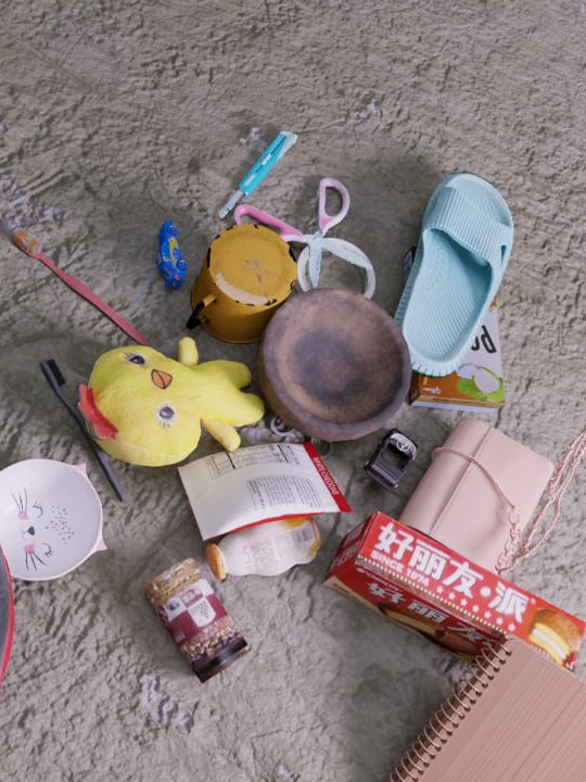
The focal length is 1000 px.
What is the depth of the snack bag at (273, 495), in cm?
97.9
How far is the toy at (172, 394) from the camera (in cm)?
99.5
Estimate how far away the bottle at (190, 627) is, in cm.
93.9
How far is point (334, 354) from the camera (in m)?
1.008
